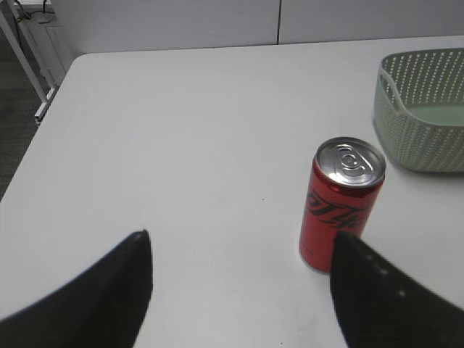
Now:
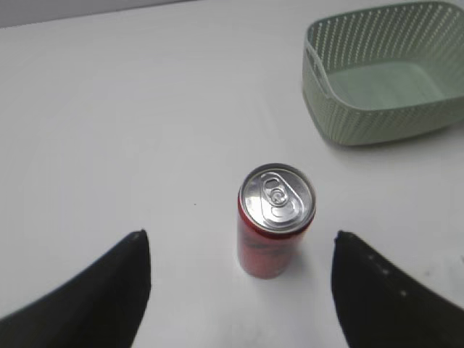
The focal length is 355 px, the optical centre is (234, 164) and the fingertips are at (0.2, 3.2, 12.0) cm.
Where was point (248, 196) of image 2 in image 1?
[323, 159]
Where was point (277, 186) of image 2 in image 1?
[349, 154]
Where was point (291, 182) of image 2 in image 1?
[361, 152]
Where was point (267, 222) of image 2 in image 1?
[340, 179]
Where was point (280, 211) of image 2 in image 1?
[352, 171]
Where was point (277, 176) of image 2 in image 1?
[349, 147]
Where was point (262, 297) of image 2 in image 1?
[321, 288]
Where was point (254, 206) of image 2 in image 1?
[328, 167]
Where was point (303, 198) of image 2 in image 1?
[372, 164]
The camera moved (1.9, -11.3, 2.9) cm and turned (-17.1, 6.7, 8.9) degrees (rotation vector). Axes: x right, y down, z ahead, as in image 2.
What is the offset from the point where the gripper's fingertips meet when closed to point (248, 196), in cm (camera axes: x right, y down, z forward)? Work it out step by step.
Match in image 1: (323, 159)
Lens distortion: small
With the camera's turn undone = (323, 159) rotated by (17.1, -6.7, -8.9) degrees = (273, 40)
Shift in y = 40 - 196 = -156 px
Pixels from centre = 40 - 164 = -124 px
Depth = (focal length × move down - pixels from centre × move ahead) / shift = (355 × (-11.3) - (-124) × 2.9) / (-156) = (-4011.5 - (-359.6)) / (-156) = -3651.9 / (-156) = 23.4 cm
Right of the camera = (x - centre x) × depth / focal length = (248 - 234) × 23.4 / 355 = 0.9 cm
Down from the camera = (y - centre y) × depth / focal length = (196 - 164) × 23.4 / 355 = 2.1 cm
Offset = (right, down, depth) - fingertips = (0.9, 2.1, 23.4) - (0.2, 3.2, 12.0) = (0.7, -1.1, 11.4) cm
If I closed now, would that point be between the fingertips? no
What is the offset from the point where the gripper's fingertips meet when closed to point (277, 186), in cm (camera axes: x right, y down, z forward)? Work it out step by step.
Match in image 1: (349, 154)
Lens distortion: small
With the camera's turn undone = (349, 154) rotated by (17.1, -6.7, -8.9) degrees = (299, 31)
Shift in y = 31 - 186 = -155 px
Pixels from centre = 31 - 164 = -133 px
Depth = (focal length × move down - pixels from centre × move ahead) / shift = (355 × (-11.3) - (-133) × 2.9) / (-155) = (-4011.5 - (-385.7)) / (-155) = -3625.8 / (-155) = 23.4 cm
Right of the camera = (x - centre x) × depth / focal length = (277 - 234) × 23.4 / 355 = 2.8 cm
Down from the camera = (y - centre y) × depth / focal length = (186 - 164) × 23.4 / 355 = 1.5 cm
Offset = (right, down, depth) - fingertips = (2.8, 1.5, 23.4) - (0.2, 3.2, 12.0) = (2.6, -1.7, 11.4) cm
If I closed now, would that point be between the fingertips? no
